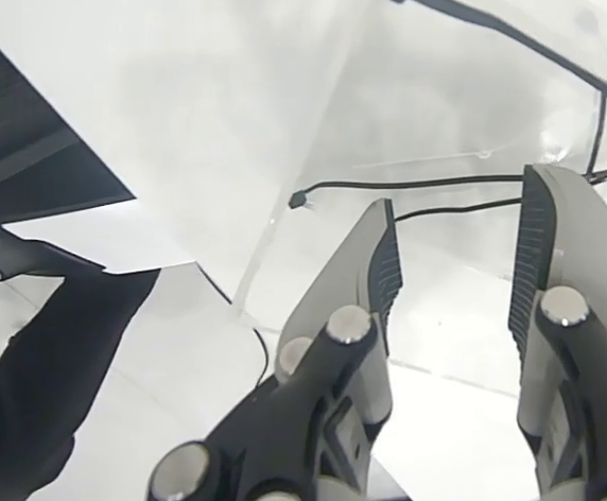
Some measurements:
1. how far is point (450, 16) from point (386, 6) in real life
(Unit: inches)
0.6 in
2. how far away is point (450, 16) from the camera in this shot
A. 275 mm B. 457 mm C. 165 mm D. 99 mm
D
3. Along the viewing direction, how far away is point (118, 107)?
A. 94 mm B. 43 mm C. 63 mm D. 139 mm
D
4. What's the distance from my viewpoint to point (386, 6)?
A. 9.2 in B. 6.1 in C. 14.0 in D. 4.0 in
D
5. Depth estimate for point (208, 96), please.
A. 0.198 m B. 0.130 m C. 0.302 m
B
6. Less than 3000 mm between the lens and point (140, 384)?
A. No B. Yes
B
